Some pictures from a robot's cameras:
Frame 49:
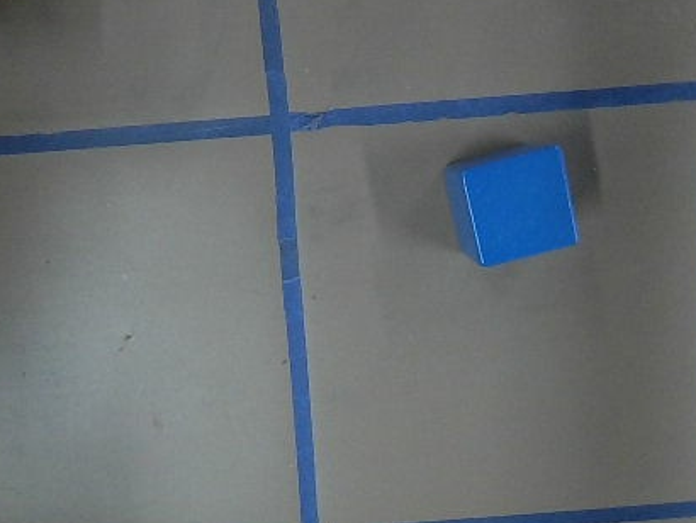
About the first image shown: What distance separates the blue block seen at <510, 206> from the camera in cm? About 38.3 centimeters
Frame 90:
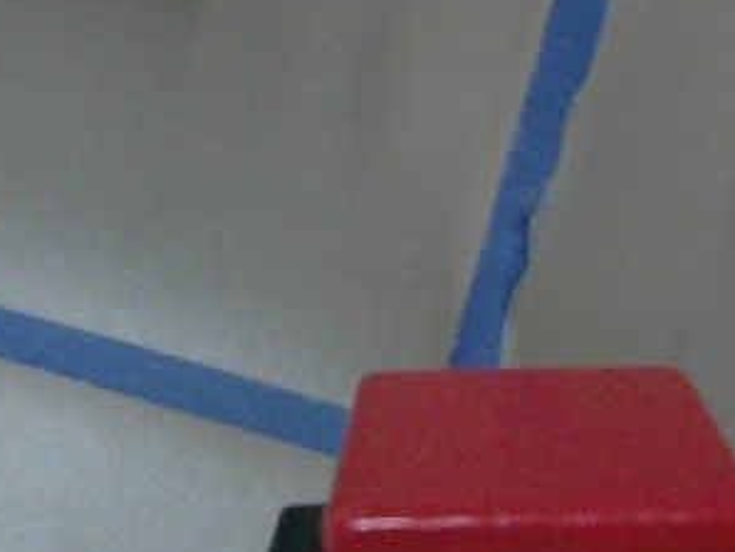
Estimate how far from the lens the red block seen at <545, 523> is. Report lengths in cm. About 12.9 centimeters
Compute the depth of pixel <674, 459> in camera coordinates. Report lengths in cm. About 14.2 centimeters
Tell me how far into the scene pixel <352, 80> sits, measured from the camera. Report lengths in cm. About 20.9 centimeters
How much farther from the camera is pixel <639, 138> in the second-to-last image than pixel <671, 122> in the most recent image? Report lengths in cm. 22.9 centimeters
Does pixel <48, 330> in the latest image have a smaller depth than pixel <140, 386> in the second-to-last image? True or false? True
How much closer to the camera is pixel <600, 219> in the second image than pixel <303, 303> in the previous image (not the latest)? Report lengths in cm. 22.8 centimeters
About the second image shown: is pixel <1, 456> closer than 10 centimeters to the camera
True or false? False
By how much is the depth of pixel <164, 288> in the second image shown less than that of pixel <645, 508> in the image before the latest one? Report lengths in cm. 24.3 centimeters
